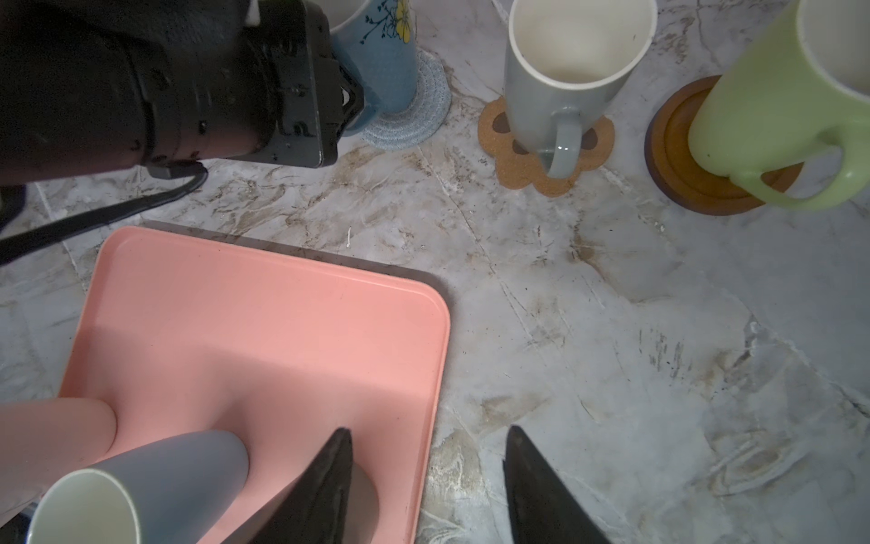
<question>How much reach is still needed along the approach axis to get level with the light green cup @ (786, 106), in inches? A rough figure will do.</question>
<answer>Still 5 inches.</answer>
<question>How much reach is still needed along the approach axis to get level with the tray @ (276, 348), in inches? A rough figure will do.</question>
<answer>Still 7 inches.</answer>
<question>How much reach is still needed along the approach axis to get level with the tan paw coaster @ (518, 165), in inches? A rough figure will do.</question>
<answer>Still 9 inches.</answer>
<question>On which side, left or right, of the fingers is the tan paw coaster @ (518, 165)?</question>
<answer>The answer is right.</answer>
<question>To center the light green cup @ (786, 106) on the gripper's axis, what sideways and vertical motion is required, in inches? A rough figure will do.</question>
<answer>Move 8 inches to the right and 3 inches up.</answer>
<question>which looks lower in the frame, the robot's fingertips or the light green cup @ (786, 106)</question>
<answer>In the frame, the robot's fingertips appear lower than the light green cup @ (786, 106).</answer>
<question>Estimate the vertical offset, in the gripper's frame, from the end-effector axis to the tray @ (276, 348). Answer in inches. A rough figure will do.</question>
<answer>The TCP, moving up or down in the gripper's frame to center on the tray @ (276, 348), needs to go 4 inches down.</answer>
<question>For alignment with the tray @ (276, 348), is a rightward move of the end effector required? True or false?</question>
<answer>False.</answer>
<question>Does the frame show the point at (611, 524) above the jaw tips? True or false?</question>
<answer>False.</answer>
